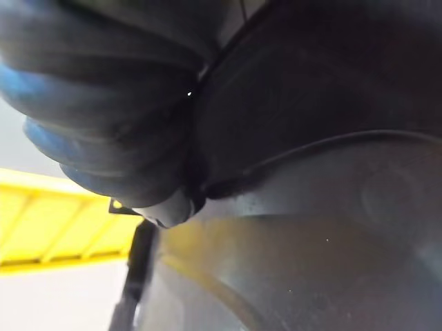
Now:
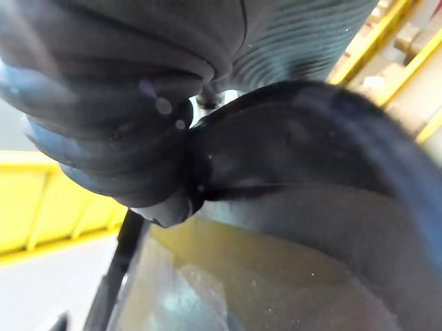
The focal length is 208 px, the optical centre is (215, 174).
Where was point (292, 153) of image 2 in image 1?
moved
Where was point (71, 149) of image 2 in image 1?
on the gripper
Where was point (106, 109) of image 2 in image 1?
on the gripper
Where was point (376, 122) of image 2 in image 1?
moved
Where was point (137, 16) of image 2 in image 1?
on the gripper
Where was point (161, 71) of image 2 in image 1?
on the gripper
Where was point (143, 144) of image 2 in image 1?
on the gripper
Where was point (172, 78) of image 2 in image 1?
on the gripper
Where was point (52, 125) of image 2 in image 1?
on the gripper
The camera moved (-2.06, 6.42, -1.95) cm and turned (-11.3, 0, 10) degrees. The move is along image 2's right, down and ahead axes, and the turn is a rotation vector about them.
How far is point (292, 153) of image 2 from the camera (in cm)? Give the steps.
Same point in image 1: it moved, so can't triangulate
Depth ≈ 7.2 cm
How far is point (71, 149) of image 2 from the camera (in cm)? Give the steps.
Same point in image 1: it moves with the camera, so can't triangulate
Depth ≈ 6.7 cm
